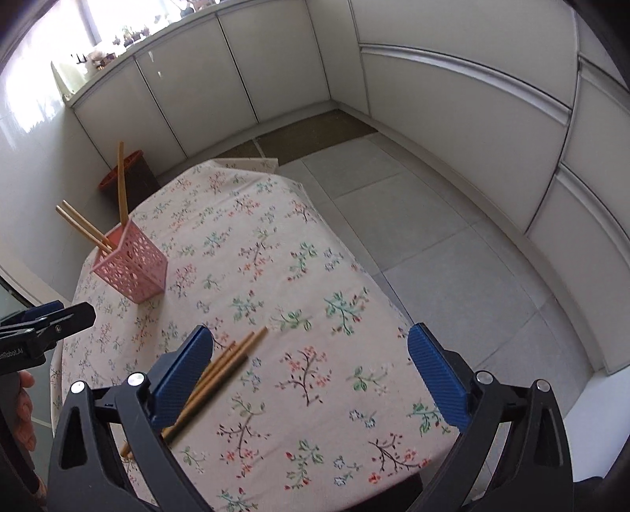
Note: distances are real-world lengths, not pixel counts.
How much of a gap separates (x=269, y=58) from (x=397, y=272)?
3.515 ft

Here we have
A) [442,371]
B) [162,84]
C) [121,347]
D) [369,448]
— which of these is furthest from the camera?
[162,84]

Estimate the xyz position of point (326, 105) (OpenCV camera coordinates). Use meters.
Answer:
(0.084, -0.837, 1.116)

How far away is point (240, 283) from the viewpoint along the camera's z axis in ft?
0.94

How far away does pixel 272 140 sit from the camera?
107.7 centimetres

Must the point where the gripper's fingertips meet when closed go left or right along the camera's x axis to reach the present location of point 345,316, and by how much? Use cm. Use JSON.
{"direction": "right", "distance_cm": 3.3}

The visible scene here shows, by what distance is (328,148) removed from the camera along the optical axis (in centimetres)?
91.4

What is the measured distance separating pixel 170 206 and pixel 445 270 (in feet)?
2.04

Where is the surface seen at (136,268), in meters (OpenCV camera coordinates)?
(-0.232, 0.011, 0.263)

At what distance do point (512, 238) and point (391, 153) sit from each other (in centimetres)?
52.7

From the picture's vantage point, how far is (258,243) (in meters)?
0.32

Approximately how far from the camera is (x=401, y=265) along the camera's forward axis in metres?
0.55

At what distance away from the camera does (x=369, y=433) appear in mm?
162

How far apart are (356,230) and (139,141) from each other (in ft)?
3.63

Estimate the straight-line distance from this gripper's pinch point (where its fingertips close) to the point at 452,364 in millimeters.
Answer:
76

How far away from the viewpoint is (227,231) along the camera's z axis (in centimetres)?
34.6

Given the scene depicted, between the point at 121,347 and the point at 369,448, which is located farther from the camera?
the point at 121,347

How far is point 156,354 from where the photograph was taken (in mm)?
251

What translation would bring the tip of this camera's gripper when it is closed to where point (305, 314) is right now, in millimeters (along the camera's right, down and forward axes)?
(-6, 18, 113)

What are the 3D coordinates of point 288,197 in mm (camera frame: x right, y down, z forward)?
(-33, -94, 357)

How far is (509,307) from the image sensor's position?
0.41 meters

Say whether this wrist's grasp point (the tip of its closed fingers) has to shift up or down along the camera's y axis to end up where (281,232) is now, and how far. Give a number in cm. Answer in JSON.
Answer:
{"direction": "up", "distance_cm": 7.4}

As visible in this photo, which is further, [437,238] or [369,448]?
[437,238]

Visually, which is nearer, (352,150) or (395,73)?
(395,73)

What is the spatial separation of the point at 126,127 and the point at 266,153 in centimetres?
73.7

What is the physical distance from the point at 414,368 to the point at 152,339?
1.033ft

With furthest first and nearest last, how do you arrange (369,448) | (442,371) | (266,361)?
(266,361) → (369,448) → (442,371)
